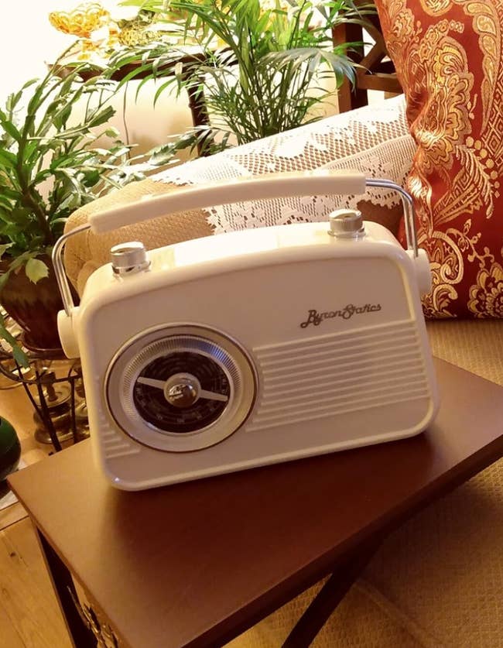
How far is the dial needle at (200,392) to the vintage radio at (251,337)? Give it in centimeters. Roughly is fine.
5 cm.
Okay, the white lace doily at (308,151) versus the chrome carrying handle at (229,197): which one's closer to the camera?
The chrome carrying handle.
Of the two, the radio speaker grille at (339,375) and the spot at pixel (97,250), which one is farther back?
The spot at pixel (97,250).
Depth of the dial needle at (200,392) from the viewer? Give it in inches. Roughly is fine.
29 in.
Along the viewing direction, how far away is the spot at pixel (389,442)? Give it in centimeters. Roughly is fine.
77 cm.
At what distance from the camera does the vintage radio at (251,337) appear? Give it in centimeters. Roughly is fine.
74 cm.
